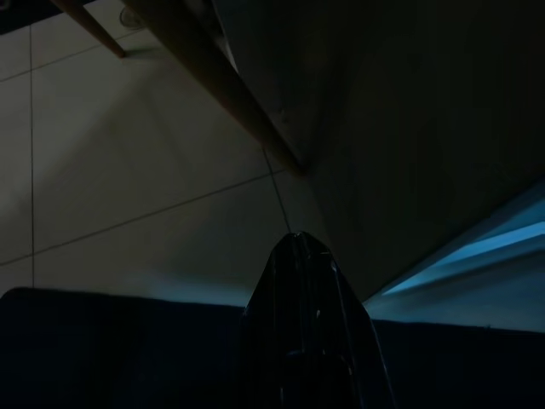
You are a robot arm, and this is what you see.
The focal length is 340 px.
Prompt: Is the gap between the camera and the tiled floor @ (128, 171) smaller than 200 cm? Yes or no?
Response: Yes

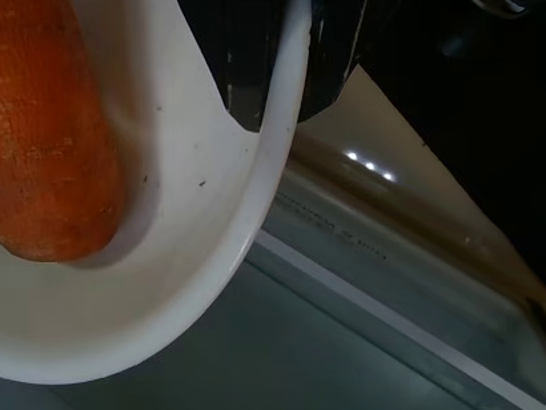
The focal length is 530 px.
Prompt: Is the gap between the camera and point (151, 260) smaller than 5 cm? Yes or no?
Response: No

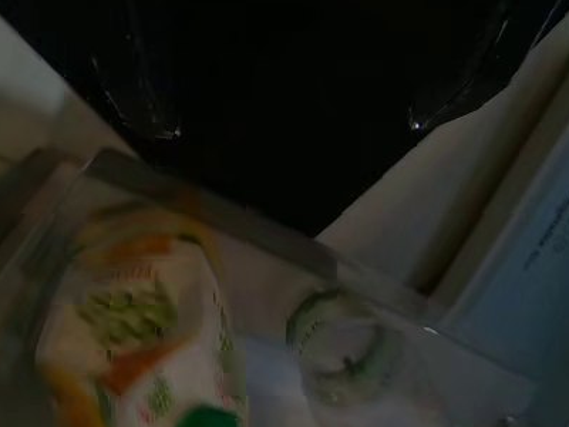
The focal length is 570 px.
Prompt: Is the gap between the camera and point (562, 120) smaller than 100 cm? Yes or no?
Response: Yes

